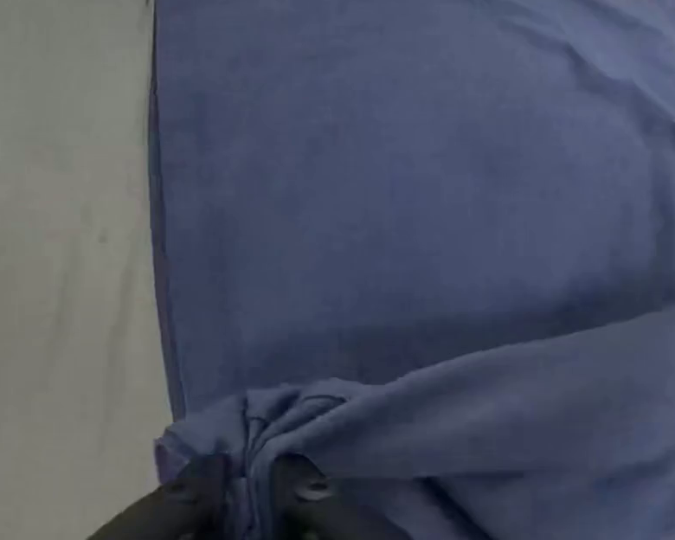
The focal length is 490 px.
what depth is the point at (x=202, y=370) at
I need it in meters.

0.157 meters.

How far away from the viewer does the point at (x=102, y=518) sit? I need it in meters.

0.131 meters.

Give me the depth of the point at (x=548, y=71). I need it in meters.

0.256 meters.

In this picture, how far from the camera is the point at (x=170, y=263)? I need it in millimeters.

170 millimeters.

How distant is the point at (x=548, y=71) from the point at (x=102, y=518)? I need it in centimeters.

30.2 centimeters.

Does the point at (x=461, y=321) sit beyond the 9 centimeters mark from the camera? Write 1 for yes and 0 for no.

1

